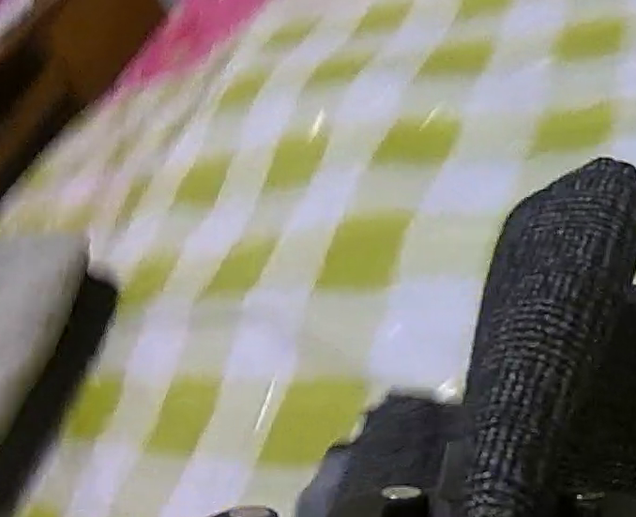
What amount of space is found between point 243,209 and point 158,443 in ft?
0.629

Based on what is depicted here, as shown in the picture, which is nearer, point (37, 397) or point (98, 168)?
point (37, 397)

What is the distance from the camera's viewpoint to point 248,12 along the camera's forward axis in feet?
3.075

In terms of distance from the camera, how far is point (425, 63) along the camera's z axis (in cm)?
54.2

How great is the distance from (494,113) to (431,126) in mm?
45

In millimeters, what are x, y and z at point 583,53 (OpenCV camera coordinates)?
(179, -147, 453)

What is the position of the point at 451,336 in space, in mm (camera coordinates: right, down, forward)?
(63, 37, 330)

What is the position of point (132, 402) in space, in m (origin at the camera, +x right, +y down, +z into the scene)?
(-0.121, 0.088, 0.433)

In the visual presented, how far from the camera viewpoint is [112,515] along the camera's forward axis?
374 mm

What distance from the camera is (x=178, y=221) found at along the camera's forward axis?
0.564 meters

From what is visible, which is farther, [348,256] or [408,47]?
[408,47]

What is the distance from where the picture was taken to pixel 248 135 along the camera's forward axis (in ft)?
1.942

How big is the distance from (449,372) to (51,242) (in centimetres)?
35.4

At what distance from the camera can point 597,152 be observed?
0.370 meters

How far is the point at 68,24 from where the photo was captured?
1473 millimetres

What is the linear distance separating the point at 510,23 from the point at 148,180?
1.190 feet

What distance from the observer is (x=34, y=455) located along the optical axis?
17.90 inches

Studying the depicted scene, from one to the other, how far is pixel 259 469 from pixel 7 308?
0.875 feet

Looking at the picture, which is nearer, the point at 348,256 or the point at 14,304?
the point at 348,256

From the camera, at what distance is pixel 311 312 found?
39.6cm

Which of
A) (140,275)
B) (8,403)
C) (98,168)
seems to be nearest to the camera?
(8,403)

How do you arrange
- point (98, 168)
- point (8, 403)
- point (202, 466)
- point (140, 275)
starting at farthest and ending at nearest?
1. point (98, 168)
2. point (140, 275)
3. point (8, 403)
4. point (202, 466)

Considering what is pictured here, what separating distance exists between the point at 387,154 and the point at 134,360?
0.721ft
